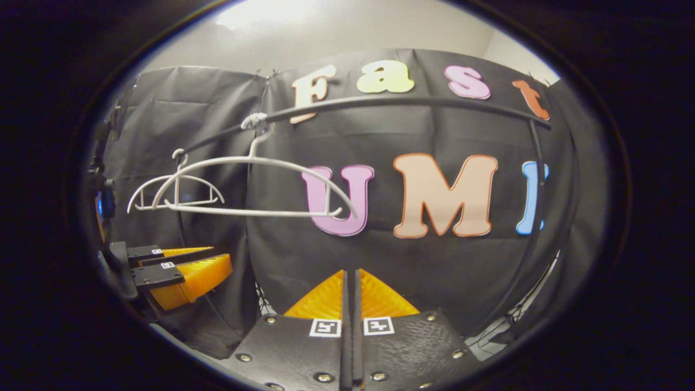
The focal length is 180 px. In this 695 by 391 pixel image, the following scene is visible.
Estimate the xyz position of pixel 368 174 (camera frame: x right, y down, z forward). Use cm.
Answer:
(6.3, -9.8, 56.9)

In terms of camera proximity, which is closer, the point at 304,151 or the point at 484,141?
the point at 484,141

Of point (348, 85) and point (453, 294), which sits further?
point (348, 85)

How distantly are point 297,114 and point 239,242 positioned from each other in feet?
2.403

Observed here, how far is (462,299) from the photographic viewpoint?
460 millimetres

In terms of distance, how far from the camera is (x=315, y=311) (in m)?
0.076

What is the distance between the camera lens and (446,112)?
1.562 ft

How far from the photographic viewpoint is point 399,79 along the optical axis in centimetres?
54.0

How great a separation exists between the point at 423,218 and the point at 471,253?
0.242m

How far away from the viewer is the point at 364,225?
58.5 centimetres

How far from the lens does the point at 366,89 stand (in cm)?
58.7

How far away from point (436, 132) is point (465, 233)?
398 mm

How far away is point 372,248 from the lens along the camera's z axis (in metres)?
0.578

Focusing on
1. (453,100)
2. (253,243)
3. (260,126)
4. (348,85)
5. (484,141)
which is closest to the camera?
(453,100)

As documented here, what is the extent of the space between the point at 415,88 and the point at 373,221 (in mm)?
624

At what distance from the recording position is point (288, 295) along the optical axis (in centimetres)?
66.0

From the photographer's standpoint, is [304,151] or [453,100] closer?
[453,100]

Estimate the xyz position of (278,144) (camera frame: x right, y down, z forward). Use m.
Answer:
(-0.334, -0.297, 0.724)

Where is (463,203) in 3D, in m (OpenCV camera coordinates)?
(0.366, 0.012, 0.469)

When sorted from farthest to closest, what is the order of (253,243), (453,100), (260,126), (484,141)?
(253,243), (484,141), (260,126), (453,100)

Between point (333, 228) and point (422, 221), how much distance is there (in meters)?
0.314

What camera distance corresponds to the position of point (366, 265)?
58.2 centimetres

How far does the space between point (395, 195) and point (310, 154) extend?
0.376 meters
